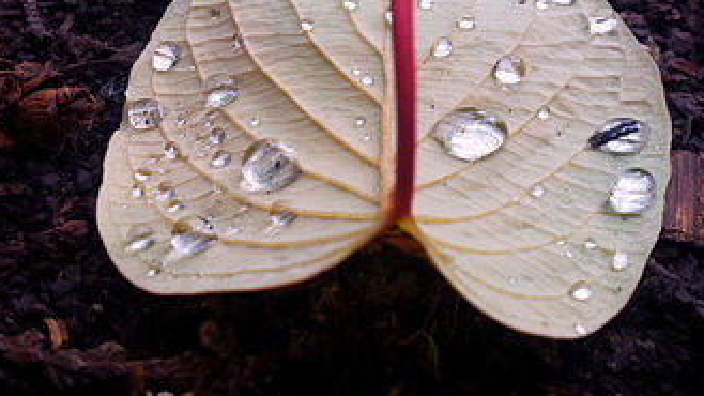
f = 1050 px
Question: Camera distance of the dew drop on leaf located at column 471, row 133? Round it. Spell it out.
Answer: Ten centimetres

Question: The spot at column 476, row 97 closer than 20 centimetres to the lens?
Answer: Yes

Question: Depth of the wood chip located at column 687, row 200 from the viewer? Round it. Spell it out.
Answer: Twelve centimetres

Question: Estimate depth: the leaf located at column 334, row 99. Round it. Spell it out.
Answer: Eleven centimetres

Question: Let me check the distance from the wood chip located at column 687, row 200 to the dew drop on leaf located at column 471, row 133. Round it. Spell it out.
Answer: Three centimetres

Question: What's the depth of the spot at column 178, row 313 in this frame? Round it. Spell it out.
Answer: Eleven centimetres

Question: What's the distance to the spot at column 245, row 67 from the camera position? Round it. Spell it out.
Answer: Eleven centimetres

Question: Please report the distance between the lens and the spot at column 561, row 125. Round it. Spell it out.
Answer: Eleven centimetres

